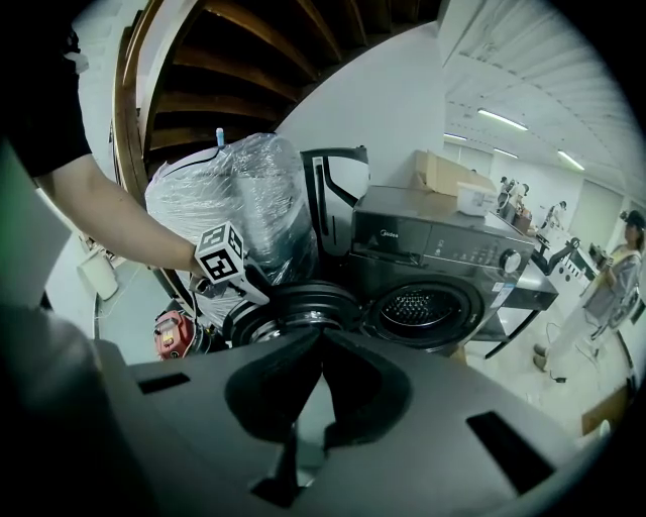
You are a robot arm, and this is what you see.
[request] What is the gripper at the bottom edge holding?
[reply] Nothing visible
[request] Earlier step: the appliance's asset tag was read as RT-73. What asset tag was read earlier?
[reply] The asset tag was read as RT-73.
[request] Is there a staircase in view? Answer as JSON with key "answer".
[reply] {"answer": "yes"}
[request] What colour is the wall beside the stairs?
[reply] White
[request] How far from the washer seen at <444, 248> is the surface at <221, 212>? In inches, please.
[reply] 23.2
